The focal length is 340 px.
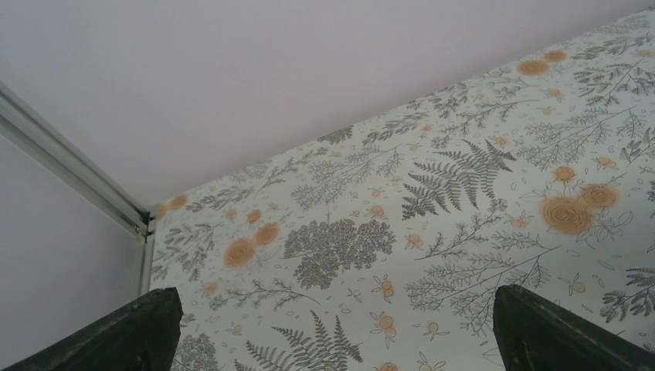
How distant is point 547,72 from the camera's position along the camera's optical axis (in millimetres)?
479

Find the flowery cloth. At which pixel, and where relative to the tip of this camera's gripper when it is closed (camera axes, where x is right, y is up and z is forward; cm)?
(432, 193), offset (12.2, 2.4, 30.2)

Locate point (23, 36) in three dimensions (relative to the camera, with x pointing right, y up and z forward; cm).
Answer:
(-32.0, 15.5, 34.8)

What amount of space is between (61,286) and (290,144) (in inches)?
13.15

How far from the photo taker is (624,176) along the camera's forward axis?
34.6cm

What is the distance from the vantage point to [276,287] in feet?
1.214

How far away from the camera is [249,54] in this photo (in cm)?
42.3

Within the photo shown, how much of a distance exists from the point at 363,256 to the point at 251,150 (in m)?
0.252

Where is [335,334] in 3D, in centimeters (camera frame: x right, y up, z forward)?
(0.7, -14.4, 32.1)

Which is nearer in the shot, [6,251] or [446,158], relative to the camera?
[6,251]

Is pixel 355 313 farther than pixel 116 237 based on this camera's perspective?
No

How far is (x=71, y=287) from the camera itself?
374 mm

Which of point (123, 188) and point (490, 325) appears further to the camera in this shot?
point (123, 188)

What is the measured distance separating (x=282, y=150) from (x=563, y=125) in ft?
1.260

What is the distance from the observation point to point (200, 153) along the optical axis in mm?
494

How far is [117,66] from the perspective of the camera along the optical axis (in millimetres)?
390

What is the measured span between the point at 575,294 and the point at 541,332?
281 millimetres

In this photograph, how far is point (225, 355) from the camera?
33.5 centimetres
